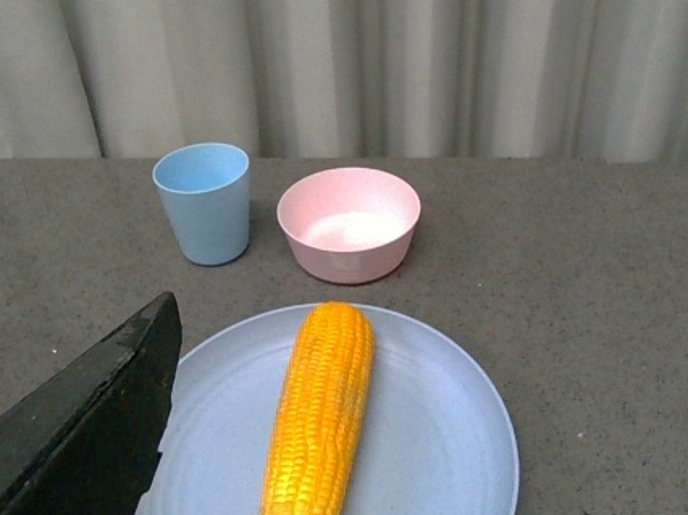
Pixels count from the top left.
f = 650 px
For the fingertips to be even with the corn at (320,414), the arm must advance 164 mm.
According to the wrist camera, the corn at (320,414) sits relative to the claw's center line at 230 mm down.
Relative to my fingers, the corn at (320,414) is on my left.
